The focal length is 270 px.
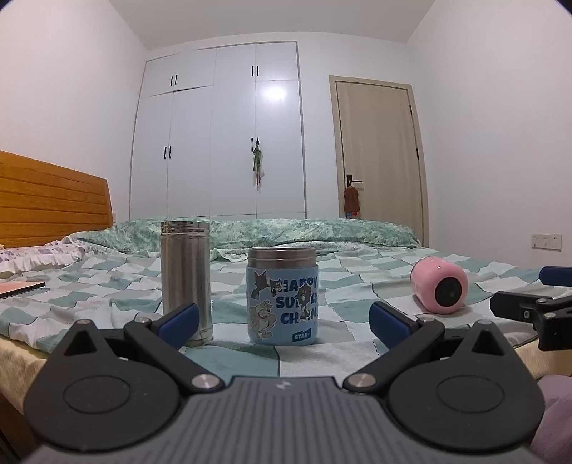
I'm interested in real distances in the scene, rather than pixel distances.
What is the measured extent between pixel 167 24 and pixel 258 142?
174.8cm

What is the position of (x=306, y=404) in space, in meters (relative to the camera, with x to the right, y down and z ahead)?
(0.005, 0.039, 0.053)

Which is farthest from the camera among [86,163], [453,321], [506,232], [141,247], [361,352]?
[86,163]

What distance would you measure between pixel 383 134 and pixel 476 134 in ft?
3.234

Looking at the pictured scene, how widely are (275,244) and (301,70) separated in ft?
6.896

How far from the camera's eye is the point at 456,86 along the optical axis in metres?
1.648

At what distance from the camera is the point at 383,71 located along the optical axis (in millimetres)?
2351

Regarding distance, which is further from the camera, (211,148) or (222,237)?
(211,148)

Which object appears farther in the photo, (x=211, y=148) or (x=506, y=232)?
(x=211, y=148)

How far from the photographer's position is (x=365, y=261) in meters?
0.930

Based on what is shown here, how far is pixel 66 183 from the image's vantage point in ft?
4.469

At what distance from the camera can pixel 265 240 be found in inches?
46.41

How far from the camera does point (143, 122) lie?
7.688 feet

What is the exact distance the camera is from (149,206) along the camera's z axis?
7.787 ft

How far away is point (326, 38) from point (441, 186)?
200.7 centimetres

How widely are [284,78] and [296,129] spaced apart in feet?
1.940

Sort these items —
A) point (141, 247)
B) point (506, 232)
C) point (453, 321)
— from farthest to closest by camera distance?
1. point (506, 232)
2. point (141, 247)
3. point (453, 321)

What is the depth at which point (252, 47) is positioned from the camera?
2326 millimetres

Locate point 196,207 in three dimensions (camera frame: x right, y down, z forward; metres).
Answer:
(-0.813, -0.275, 2.375)

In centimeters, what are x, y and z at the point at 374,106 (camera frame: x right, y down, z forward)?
(90.1, -131.8, 236.3)

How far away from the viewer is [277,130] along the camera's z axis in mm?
2360

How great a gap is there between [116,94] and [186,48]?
1006 mm

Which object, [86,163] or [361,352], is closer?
[361,352]
